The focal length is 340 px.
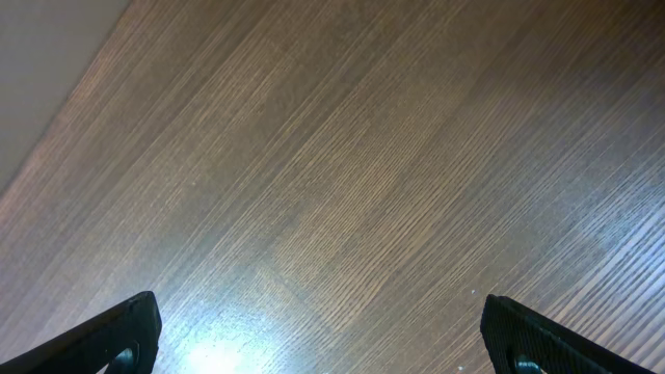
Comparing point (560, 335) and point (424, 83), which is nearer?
point (560, 335)

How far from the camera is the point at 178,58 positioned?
34.7 cm

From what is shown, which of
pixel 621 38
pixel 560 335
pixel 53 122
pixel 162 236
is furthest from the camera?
pixel 53 122

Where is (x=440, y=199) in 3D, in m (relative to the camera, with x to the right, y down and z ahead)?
(0.097, 0.013, 0.296)

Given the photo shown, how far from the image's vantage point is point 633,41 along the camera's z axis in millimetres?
274

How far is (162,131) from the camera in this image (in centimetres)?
34.7

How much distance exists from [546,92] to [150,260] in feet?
1.33

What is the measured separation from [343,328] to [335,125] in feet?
0.62

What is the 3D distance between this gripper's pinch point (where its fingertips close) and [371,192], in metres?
0.22

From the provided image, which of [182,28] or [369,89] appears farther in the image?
[182,28]

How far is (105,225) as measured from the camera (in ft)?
1.17

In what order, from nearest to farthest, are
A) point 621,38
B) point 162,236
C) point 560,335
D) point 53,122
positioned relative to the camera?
point 560,335 < point 621,38 < point 162,236 < point 53,122

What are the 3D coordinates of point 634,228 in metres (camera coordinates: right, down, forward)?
(0.245, 0.034, 0.268)

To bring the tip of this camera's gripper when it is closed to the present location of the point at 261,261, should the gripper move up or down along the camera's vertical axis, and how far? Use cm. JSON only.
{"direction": "down", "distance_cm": 3.8}

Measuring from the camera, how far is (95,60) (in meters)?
0.36

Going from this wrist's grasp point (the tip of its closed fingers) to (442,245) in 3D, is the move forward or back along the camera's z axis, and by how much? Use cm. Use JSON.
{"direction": "forward", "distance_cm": 20.0}

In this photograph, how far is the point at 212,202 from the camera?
33.5cm

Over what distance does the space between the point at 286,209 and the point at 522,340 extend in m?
0.26

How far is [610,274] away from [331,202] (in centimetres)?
23.6

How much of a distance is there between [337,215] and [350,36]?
16.8cm

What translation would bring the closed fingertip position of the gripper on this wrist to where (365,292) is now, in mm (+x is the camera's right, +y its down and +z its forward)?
(33, 62, 210)

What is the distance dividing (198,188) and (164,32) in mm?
169

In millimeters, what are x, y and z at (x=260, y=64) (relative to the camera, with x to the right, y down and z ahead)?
(-68, -119, 331)

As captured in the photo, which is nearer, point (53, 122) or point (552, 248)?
point (552, 248)

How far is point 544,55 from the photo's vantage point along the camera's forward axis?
0.28 meters

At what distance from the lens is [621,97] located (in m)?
0.27

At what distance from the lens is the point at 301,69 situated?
0.32 metres
